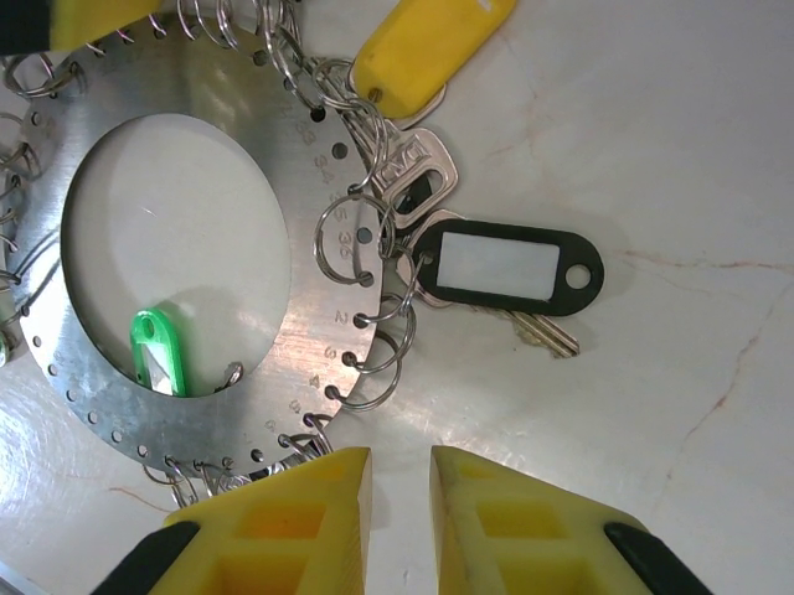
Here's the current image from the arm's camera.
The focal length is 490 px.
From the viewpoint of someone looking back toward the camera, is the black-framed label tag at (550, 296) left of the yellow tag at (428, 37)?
yes
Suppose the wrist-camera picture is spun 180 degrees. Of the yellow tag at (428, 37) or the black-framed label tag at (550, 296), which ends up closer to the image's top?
the black-framed label tag
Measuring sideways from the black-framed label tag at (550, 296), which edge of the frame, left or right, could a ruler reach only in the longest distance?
left
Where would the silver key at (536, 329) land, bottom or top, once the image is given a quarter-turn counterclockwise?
top
